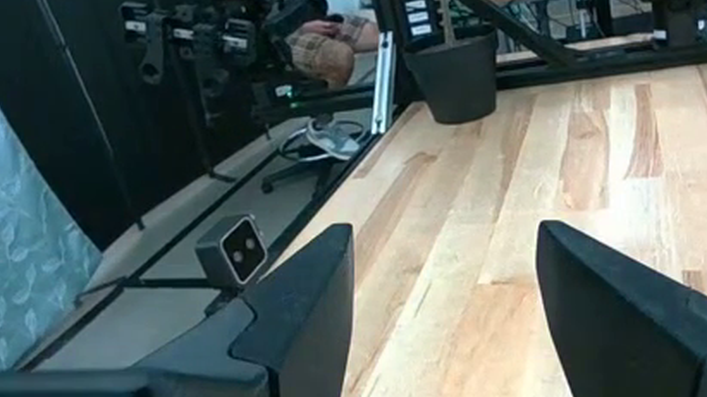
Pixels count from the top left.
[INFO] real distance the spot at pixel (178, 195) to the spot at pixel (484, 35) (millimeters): 2502
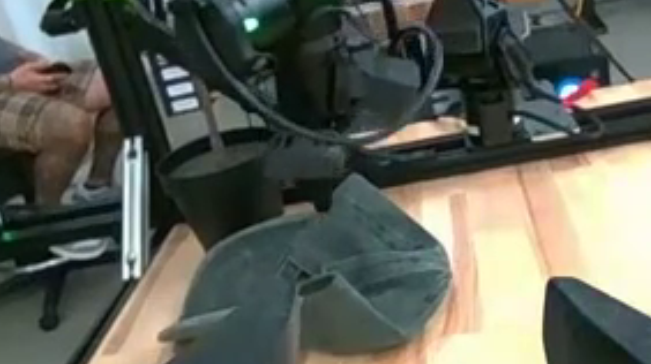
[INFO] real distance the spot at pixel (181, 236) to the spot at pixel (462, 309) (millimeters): 359
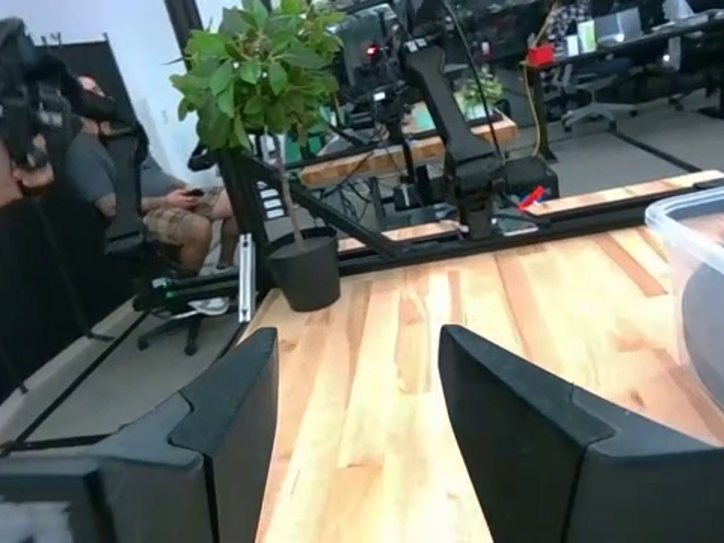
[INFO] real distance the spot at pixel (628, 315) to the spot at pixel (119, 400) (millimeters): 2179
